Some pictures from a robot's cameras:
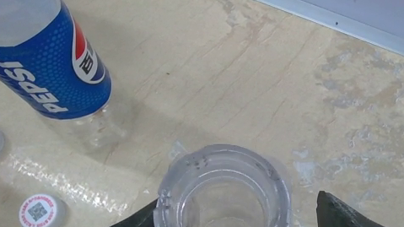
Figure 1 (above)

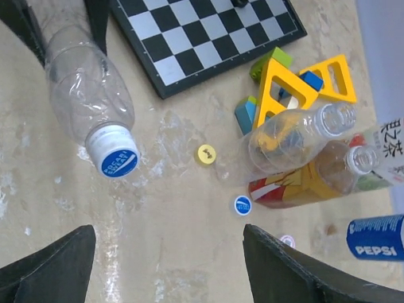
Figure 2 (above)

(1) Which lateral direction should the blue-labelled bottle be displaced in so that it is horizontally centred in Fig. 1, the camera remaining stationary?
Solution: right
